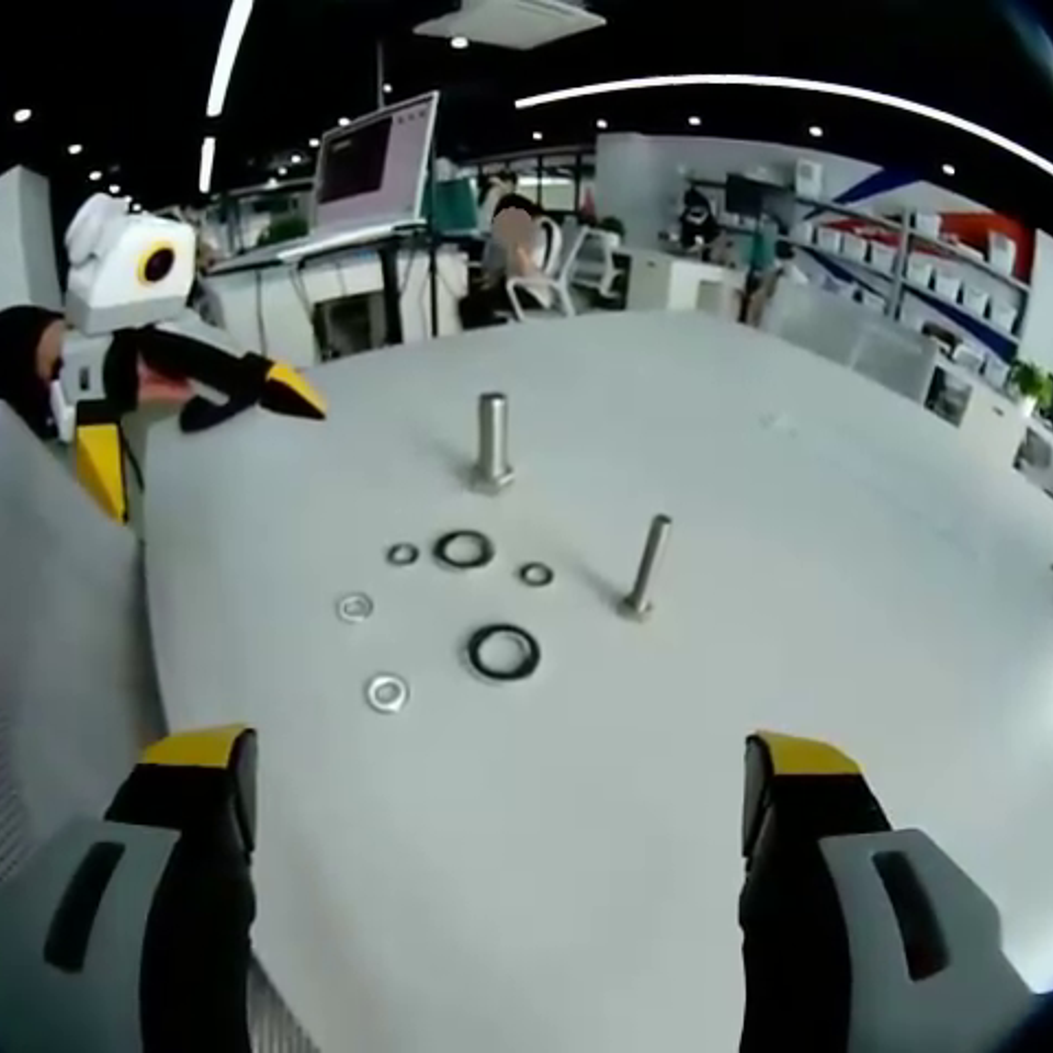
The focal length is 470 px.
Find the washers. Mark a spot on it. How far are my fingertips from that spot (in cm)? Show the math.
Where the fingertips would meet: at (495, 748), depth ≈ 12.5 cm
Washers: at (503, 650), depth ≈ 21.5 cm
Ahead = object depth − fingertip depth = 21.5 − 12.5 = 9.0 cm
Right of the fingertips ≈ 0.6 cm
Down from the fingertips ≈ -0.7 cm
Straight-line distance = √(ahead² + right² + down²) = √(9.0² + 0.6² + (-0.7)²) = 9.0 cm
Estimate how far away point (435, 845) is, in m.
0.143
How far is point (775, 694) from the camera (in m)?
0.186
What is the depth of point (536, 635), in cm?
22.3
